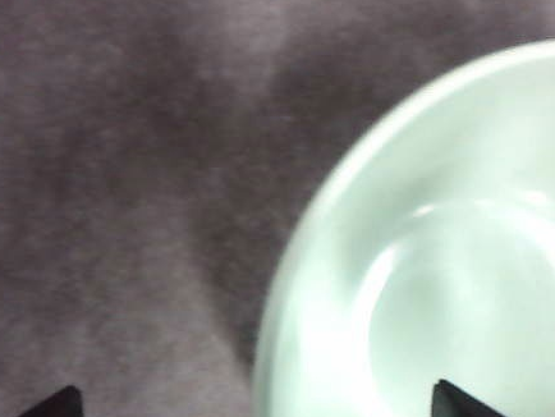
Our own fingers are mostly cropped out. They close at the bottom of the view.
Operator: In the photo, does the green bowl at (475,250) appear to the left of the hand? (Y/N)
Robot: N
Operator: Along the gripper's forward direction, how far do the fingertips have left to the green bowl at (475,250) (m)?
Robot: 0.048 m more.
